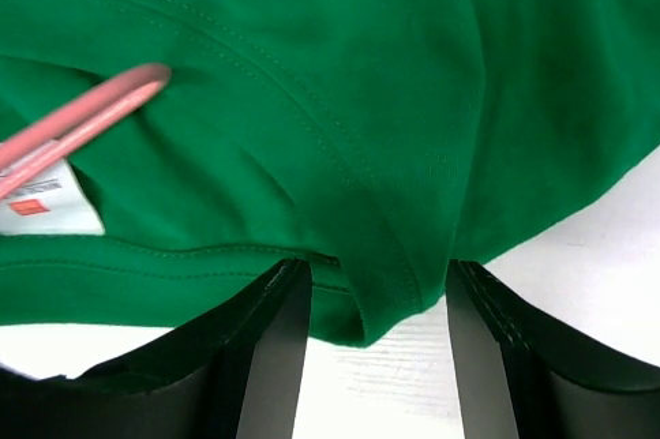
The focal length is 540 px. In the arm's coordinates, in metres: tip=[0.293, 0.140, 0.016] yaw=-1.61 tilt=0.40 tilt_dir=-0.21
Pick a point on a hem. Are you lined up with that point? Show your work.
Hem: at (370, 293)
Going straight down, the gripper lands at: (376, 266)
Offset right in the picture ≈ -0.002 m
Offset up in the picture ≈ -0.009 m
Picture right, in the arm's axes = (cos(yaw), sin(yaw)) = (cos(-1.61), sin(-1.61)) = (-0.039, -0.999)
Picture up, in the arm's axes = (-sin(yaw), cos(yaw)) = (0.999, -0.039)
Move = offset right * picture right + offset up * picture up = -0.002 * (-0.039, -0.999) + (-0.009) * (0.999, -0.039) = (-0.009, 0.002) m
New position = tip + move = (0.293, 0.140) + (-0.009, 0.002) = (0.284, 0.142) m
Length of the move = sqrt((-0.009)^2 + 0.002^2) = 0.009 m
Lined up (within 0.02 m)? 0.009 < 0.02, so yes
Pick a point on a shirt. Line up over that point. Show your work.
Shirt: at (422, 37)
Going straight down, the gripper lands at: (376, 266)
Offset right in the picture ≈ 0.012 m
Offset up in the picture ≈ 0.062 m
Picture right, in the arm's axes = (cos(yaw), sin(yaw)) = (cos(-1.61), sin(-1.61)) = (-0.039, -0.999)
Picture up, in the arm's axes = (-sin(yaw), cos(yaw)) = (0.999, -0.039)
Move = offset right * picture right + offset up * picture up = 0.012 * (-0.039, -0.999) + 0.062 * (0.999, -0.039) = (0.061, -0.014) m
New position = tip + move = (0.293, 0.140) + (0.061, -0.014) = (0.354, 0.126) m
Length of the move = sqrt(0.061^2 + (-0.014)^2) = 0.063 m
Already lined up (within 0.02 m)? 0.063 >= 0.02, so no
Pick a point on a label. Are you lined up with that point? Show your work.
Label: at (29, 201)
Going straight down, the gripper lands at: (376, 266)
Offset right in the picture ≈ -0.094 m
Offset up in the picture ≈ 0.020 m
Picture right, in the arm's axes = (cos(yaw), sin(yaw)) = (cos(-1.61), sin(-1.61)) = (-0.039, -0.999)
Picture up, in the arm's axes = (-sin(yaw), cos(yaw)) = (0.999, -0.039)
Move = offset right * picture right + offset up * picture up = -0.094 * (-0.039, -0.999) + 0.020 * (0.999, -0.039) = (0.024, 0.093) m
New position = tip + move = (0.293, 0.140) + (0.024, 0.093) = (0.317, 0.233) m
Length of the move = sqrt(0.024^2 + 0.093^2) = 0.096 m
Lined up (within 0.02 m)? 0.096 >= 0.02, so no
